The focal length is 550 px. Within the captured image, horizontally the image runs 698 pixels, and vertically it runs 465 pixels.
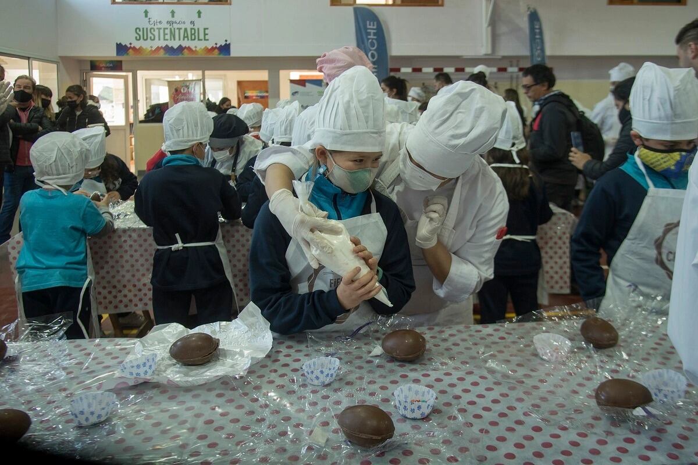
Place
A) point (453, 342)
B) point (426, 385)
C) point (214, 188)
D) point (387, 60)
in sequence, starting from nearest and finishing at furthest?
1. point (426, 385)
2. point (453, 342)
3. point (214, 188)
4. point (387, 60)

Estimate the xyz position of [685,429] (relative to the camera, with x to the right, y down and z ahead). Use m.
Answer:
(0.72, 0.42, 1.18)

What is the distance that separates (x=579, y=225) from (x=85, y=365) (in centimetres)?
193

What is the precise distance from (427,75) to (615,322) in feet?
32.5

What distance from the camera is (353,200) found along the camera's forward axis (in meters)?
1.83

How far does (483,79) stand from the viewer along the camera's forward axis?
5.12 m

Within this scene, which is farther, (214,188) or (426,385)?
(214,188)

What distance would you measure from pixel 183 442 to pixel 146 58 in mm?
11038

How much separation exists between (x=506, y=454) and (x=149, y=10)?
1131cm

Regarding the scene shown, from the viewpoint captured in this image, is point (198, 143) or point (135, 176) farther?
point (135, 176)

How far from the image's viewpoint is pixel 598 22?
1087 cm

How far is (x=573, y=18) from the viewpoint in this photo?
1084cm

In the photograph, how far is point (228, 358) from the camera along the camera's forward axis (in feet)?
4.94

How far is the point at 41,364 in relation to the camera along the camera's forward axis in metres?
1.47

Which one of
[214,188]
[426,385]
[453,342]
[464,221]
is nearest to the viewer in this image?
[426,385]

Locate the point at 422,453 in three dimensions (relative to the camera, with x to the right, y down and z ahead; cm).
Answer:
(15, 44, 111)

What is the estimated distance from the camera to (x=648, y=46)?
1095cm

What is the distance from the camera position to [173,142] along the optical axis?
3.13m

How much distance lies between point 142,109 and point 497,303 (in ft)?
32.8

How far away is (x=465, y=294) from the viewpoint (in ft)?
6.64

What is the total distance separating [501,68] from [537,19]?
3.52 feet

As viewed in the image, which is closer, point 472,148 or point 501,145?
point 472,148

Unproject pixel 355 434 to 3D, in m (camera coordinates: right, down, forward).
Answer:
(0.01, 0.41, 1.12)
